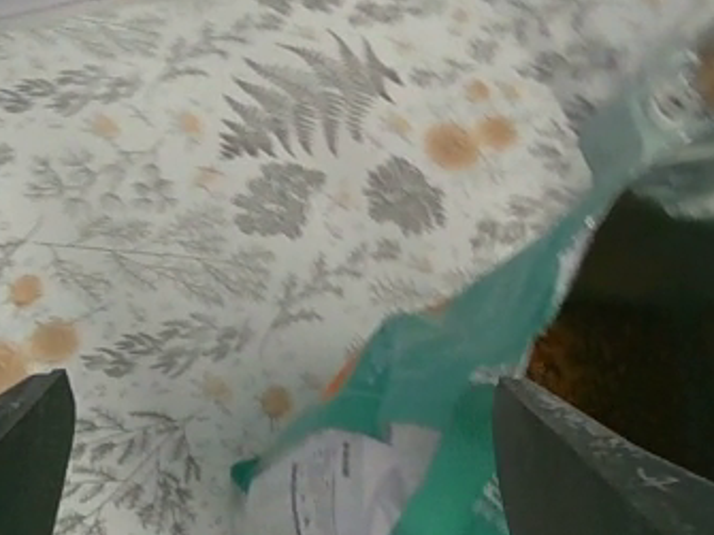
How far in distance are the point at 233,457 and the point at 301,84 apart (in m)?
0.283

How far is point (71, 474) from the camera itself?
20.88 inches

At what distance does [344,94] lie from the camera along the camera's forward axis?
68.6cm

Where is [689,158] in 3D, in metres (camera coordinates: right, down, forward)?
(0.093, -0.030, 0.264)

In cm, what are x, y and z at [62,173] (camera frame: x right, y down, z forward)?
(-19.9, -6.3, 60.8)

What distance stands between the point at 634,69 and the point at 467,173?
0.615 ft

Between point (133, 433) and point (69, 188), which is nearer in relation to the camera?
point (133, 433)

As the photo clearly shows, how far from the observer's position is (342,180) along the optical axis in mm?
656

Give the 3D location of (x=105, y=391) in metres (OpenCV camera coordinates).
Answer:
(-0.156, 0.076, 0.555)

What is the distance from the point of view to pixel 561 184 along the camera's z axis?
0.699 meters

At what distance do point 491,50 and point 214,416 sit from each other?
37.0 centimetres

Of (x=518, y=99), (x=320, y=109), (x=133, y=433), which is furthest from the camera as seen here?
(x=518, y=99)

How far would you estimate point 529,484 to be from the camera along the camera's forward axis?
13.2 centimetres

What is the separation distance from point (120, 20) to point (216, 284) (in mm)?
221

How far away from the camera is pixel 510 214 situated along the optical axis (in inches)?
26.61

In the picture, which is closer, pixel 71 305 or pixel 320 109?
pixel 71 305

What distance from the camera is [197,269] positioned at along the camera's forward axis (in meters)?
0.602

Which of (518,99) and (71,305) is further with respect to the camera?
(518,99)

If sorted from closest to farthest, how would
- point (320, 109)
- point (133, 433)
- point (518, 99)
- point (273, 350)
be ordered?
point (133, 433)
point (273, 350)
point (320, 109)
point (518, 99)

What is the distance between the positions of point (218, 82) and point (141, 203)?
115mm

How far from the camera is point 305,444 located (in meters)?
0.406

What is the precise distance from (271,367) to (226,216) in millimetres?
111

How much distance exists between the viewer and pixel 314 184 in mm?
648
